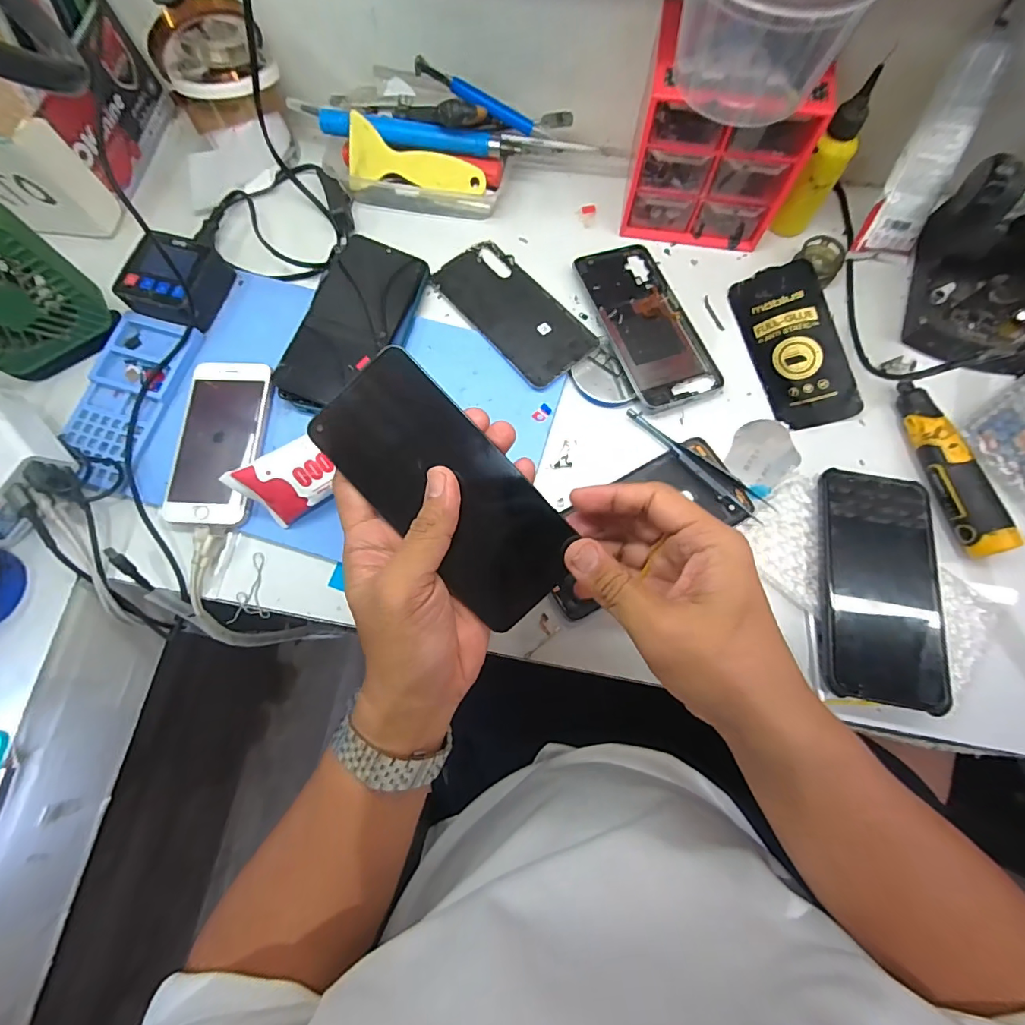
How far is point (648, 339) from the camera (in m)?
0.398
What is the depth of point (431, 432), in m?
0.258
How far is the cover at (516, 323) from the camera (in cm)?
40.9
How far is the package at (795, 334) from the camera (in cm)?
39.7
